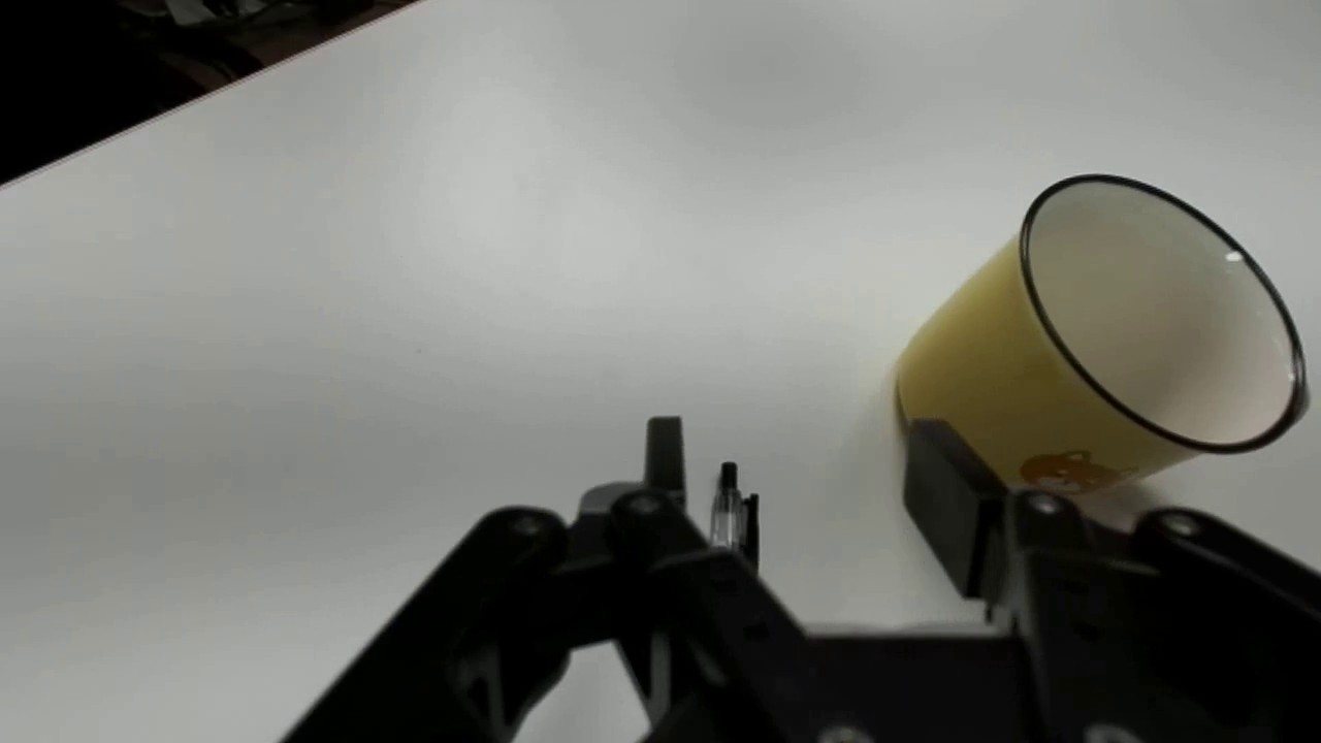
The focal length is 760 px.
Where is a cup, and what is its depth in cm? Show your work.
Location: (1066, 390)
Endpoints: (991, 258), (1207, 451)
Size in pixels = sqrt((1207 - 991)^2 + (451 - 258)^2) = 290 px
True size ≈ 8.3 cm
Depth = focal length * true size / size in pixels = 760 * 8.3 / 290 = 21.8 cm
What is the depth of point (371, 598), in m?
0.217
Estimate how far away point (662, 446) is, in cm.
14.9
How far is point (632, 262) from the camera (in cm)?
29.4
